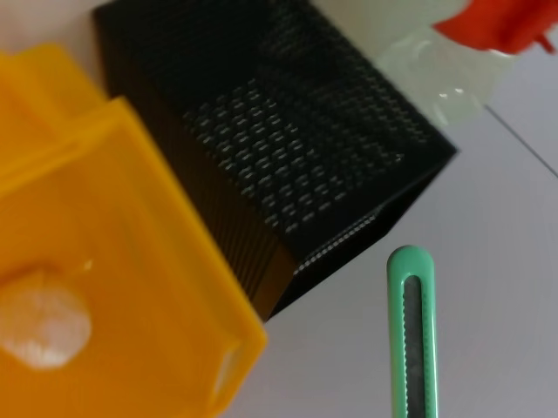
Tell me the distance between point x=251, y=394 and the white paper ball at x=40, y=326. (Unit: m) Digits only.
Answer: 0.151
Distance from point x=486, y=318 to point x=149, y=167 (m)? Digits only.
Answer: 0.343
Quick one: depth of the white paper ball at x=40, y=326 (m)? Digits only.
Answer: 0.271
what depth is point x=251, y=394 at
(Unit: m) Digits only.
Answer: 0.361
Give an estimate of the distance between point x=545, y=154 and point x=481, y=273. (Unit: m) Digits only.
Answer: 0.148
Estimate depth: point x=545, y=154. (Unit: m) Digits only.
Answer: 0.493
